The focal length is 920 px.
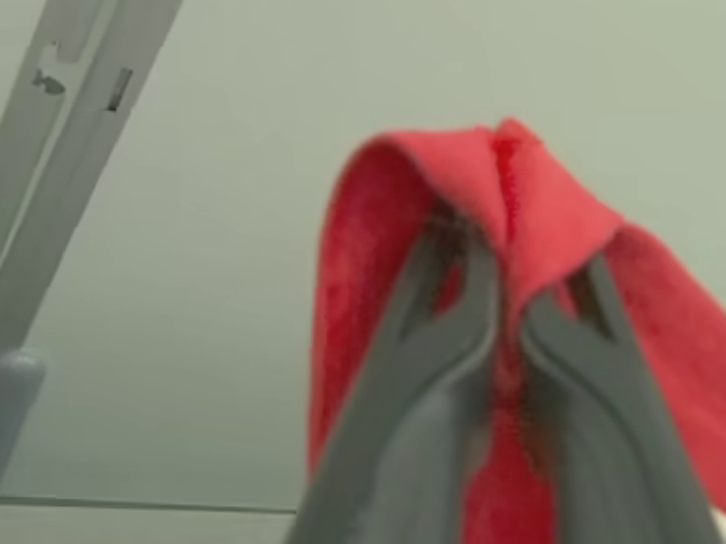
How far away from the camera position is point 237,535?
22.28 inches

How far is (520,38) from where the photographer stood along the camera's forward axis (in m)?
0.725

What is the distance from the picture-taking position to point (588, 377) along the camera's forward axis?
0.078 meters

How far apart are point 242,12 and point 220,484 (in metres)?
0.496

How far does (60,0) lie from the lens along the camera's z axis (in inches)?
24.14

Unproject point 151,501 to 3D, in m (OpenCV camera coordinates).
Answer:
(-0.198, 0.216, 0.938)

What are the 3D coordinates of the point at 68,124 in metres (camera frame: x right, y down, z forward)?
(-0.206, -0.106, 0.671)

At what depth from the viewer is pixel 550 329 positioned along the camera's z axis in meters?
0.084

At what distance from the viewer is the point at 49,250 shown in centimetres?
73.1

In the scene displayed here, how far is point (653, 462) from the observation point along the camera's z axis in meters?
0.071

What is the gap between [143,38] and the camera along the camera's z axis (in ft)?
2.112

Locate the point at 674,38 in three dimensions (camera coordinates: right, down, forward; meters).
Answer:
(0.275, -0.205, 0.768)

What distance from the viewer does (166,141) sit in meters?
0.699
